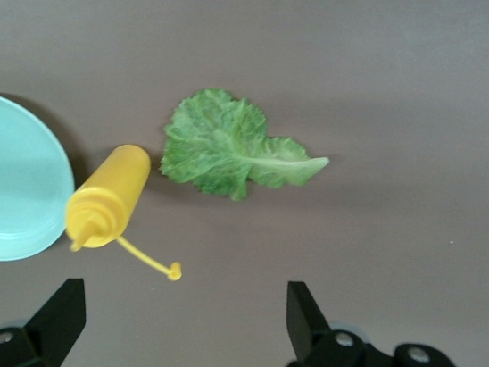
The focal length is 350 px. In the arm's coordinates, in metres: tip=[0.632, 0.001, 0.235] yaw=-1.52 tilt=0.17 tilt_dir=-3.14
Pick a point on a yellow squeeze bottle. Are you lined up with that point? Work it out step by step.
Yellow squeeze bottle: pixel (101, 206)
Going straight down, the gripper lands at: (201, 161)
Gap right in the picture ~ -0.070 m
Gap up in the picture ~ 0.003 m
Picture right, in the arm's axes = (cos(yaw), sin(yaw)) = (cos(-1.52), sin(-1.52)) = (0.051, -0.999)
Picture up, in the arm's axes = (-sin(yaw), cos(yaw)) = (0.999, 0.051)
Move = gap right * picture right + gap up * picture up = -0.070 * (0.051, -0.999) + 0.003 * (0.999, 0.051) = (-0.001, 0.070) m
New position = tip + move = (0.632, 0.001) + (-0.001, 0.070) = (0.631, 0.071) m
Distance to move = sqrt((-0.001)**2 + 0.070**2) = 0.070 m
Lined up (within 0.02 m)? 0.070 >= 0.02, so no
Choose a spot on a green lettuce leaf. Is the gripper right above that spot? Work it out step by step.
Green lettuce leaf: pixel (219, 147)
Going straight down, the gripper lands at: (201, 161)
Gap right in the picture ~ 0.019 m
Gap up in the picture ~ 0.014 m
Picture right, in the arm's axes = (cos(yaw), sin(yaw)) = (cos(-1.52), sin(-1.52)) = (0.051, -0.999)
Picture up, in the arm's axes = (-sin(yaw), cos(yaw)) = (0.999, 0.051)
Move = gap right * picture right + gap up * picture up = 0.019 * (0.051, -0.999) + 0.014 * (0.999, 0.051) = (0.015, -0.018) m
New position = tip + move = (0.632, 0.001) + (0.015, -0.018) = (0.647, -0.017) m
Distance to move = sqrt(0.015**2 + (-0.018)**2) = 0.023 m
Lined up (within 0.02 m)? 0.023 >= 0.02, so no
